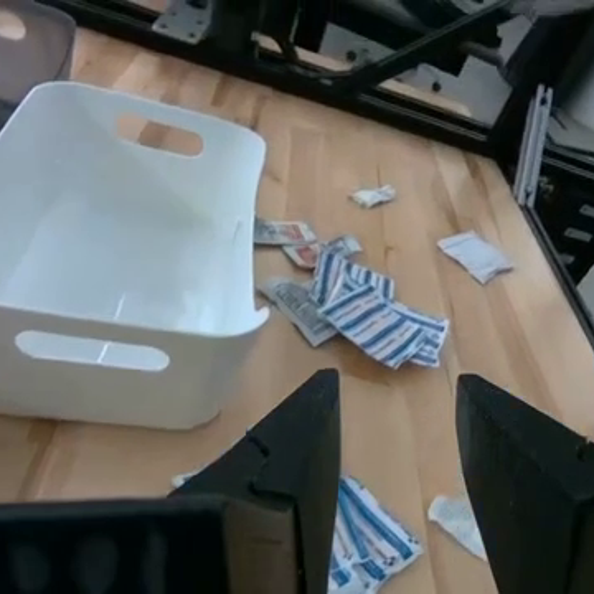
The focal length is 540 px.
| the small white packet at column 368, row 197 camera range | 511 mm. |
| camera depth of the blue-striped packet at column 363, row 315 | 369 mm. |
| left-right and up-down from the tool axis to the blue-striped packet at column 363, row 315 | 6 mm to the left; 79 mm down. |
